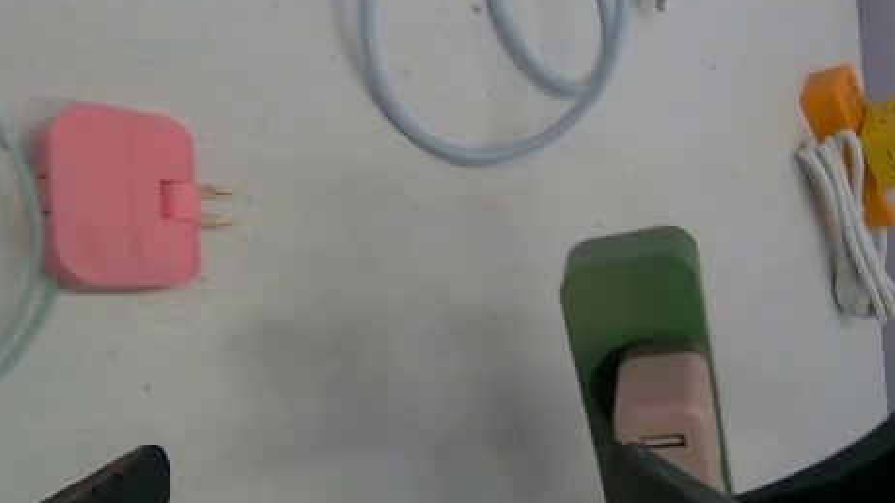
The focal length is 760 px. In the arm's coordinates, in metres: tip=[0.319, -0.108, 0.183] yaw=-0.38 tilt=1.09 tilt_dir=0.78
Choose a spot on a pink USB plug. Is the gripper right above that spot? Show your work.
Pink USB plug: at (114, 168)
Going straight down, the gripper lands at: (120, 428)
Offset right in the image ≈ -0.012 m
Offset up in the image ≈ 0.093 m
Image right, in the arm's axes = (cos(yaw), sin(yaw)) = (cos(-0.38), sin(-0.38)) = (0.929, -0.371)
Image up, in the arm's axes = (-sin(yaw), cos(yaw)) = (0.371, 0.929)
Move = offset right × image right + offset up × image up = -0.012 × (0.929, -0.371) + 0.093 × (0.371, 0.929) = (0.023, 0.091) m
New position = tip + move = (0.319, -0.108) + (0.023, 0.091) = (0.342, -0.017) m
Distance to move = √(0.023² + 0.091²) = 0.094 m
Lined up (within 0.02 m)? 0.094 ≥ 0.02, so no
